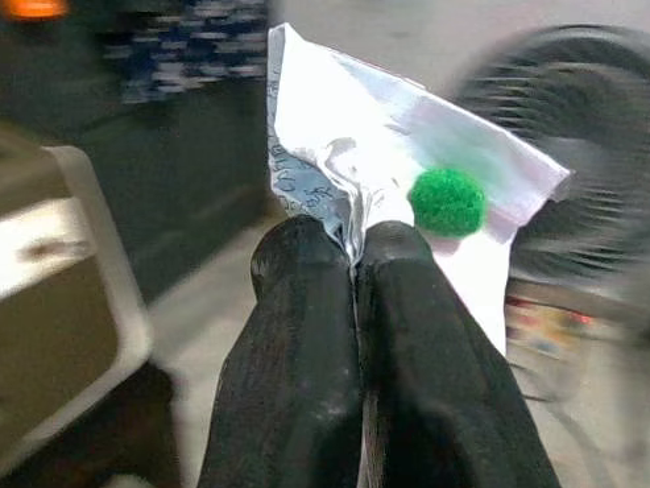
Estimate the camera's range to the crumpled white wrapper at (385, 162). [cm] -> approximately 12.4 cm
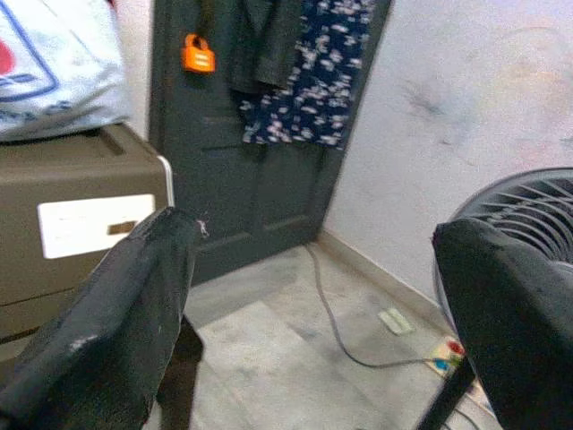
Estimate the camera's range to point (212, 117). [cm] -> approximately 96.0 cm
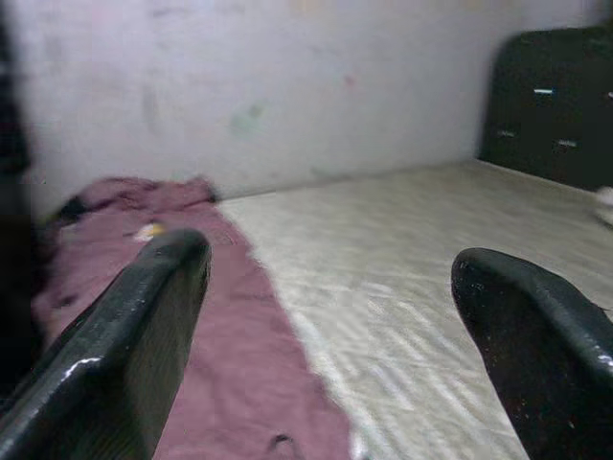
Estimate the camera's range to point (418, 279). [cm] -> approximately 89.9 cm
